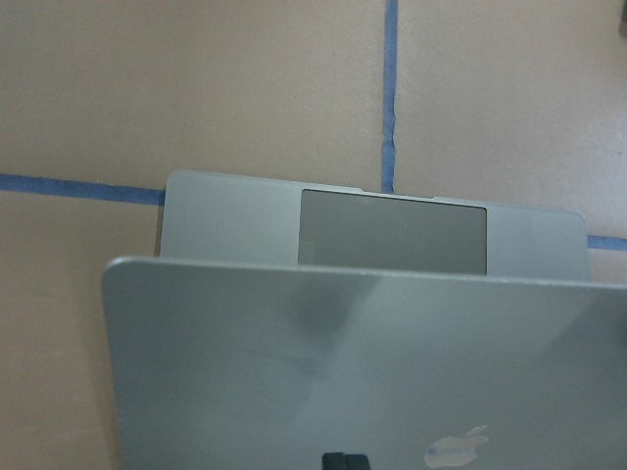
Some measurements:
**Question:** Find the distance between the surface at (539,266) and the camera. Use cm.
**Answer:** 33.2 centimeters

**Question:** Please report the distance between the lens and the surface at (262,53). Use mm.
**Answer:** 315 millimeters

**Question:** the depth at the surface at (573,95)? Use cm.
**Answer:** 37.0 centimeters

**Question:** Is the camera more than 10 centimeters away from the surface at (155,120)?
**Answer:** yes

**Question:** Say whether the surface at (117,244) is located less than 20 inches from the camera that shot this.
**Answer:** yes

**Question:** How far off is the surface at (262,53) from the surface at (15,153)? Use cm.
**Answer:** 16.8 centimeters

